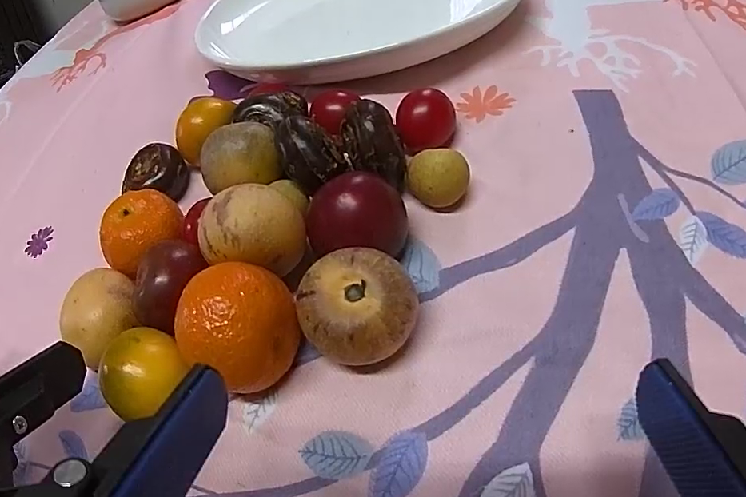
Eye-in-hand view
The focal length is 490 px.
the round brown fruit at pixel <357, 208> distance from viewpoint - 184 millimeters
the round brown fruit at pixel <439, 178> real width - 27 millimeters
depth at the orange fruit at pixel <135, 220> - 197 millimeters
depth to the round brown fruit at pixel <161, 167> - 240 millimeters
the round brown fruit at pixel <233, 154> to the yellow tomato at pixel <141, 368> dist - 105 millimeters
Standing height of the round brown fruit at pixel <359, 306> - 31 millimeters
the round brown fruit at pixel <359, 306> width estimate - 40 millimeters
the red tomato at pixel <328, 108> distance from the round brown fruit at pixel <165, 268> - 118 millimeters
